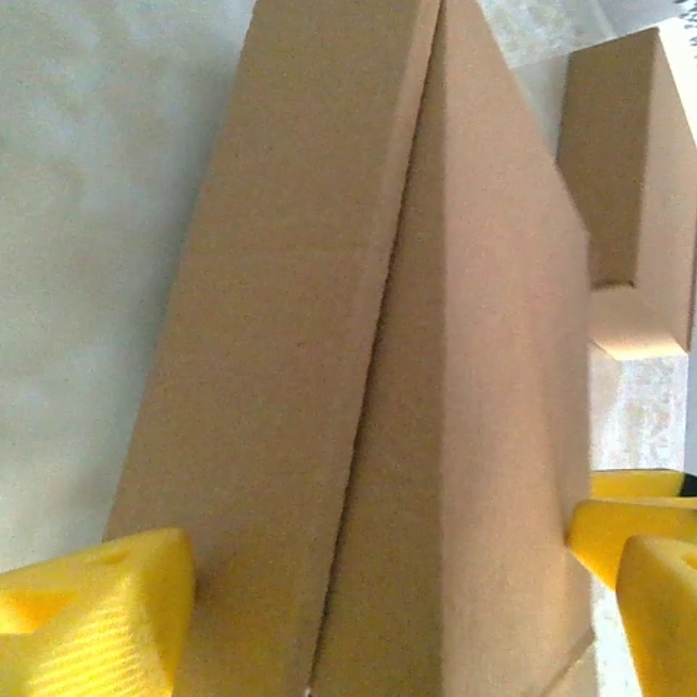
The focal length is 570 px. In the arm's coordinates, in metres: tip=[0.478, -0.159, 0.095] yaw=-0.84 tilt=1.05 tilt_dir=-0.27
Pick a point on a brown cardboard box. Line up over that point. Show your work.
Brown cardboard box: pixel (630, 163)
Spot straight below the gripper: (407, 561)
Offset right in the image ≈ 0.239 m
Offset up in the image ≈ 0.143 m
Image right, in the arm's axes = (cos(yaw), sin(yaw)) = (cos(-0.84), sin(-0.84)) = (0.667, -0.745)
Image up, in the arm's axes = (-sin(yaw), cos(yaw)) = (0.745, 0.667)
Move = offset right × image right + offset up × image up = 0.239 × (0.667, -0.745) + 0.143 × (0.745, 0.667) = (0.266, -0.083) m
New position = tip + move = (0.478, -0.159) + (0.266, -0.083) = (0.744, -0.242) m
Length of the move = √(0.266² + (-0.083)²) = 0.279 m
Lined up before the move (within 0.02 m)? 0.279 ≥ 0.02, so no
